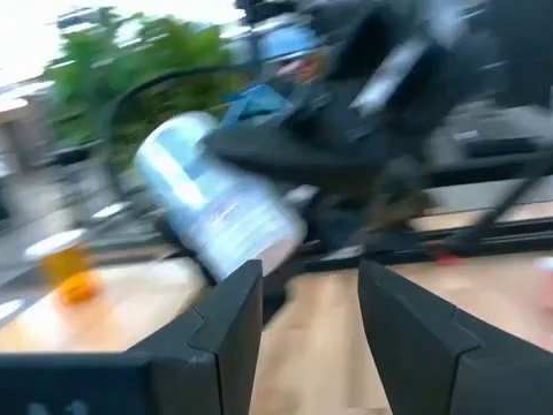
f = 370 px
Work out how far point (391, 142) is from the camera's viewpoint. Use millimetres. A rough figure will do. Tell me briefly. I'd estimate 157 mm.
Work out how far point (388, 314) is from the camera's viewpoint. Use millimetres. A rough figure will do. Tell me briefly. I'd estimate 82 mm.
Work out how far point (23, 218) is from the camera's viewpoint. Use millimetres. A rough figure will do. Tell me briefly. I'd estimate 4627 mm.
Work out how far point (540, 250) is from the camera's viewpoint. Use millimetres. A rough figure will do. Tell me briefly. I'd estimate 549 mm.
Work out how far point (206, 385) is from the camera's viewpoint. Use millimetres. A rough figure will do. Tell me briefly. I'd estimate 53 mm.
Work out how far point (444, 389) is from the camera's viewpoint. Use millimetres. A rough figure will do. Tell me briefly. I'd estimate 61 mm.
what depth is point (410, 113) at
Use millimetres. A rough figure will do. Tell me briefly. The depth is 167 mm.
